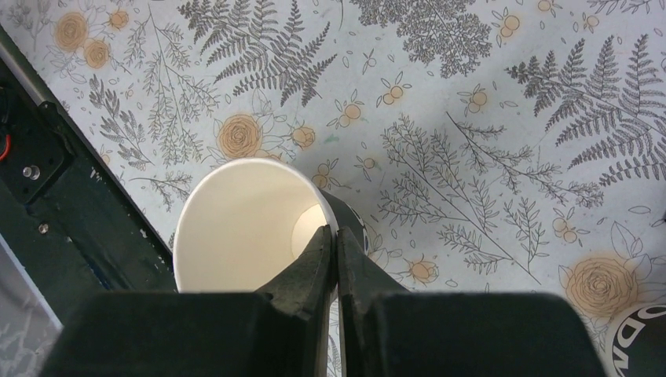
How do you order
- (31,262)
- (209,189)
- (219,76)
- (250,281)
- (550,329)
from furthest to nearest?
(31,262) → (219,76) → (250,281) → (209,189) → (550,329)

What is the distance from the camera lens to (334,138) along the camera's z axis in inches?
10.68

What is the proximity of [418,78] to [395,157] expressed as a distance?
0.206 ft

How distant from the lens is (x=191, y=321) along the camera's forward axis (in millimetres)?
32

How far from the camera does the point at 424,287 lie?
9.92 inches

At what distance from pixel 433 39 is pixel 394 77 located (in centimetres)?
4.0

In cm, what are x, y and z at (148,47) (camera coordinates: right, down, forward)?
(-17.4, -13.5, 31.2)

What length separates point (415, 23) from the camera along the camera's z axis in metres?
0.262

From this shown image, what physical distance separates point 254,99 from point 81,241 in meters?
0.212

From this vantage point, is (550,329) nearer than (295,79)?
Yes

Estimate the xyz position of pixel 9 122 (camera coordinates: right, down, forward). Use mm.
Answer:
(-321, -68, 330)

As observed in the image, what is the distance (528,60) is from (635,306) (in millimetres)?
182

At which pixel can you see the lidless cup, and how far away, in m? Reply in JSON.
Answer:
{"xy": [236, 232], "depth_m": 0.188}

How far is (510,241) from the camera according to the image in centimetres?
24.1

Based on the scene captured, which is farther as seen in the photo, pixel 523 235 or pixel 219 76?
pixel 219 76

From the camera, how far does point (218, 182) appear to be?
164 mm

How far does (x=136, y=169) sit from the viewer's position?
309mm

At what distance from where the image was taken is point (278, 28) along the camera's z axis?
0.286 m
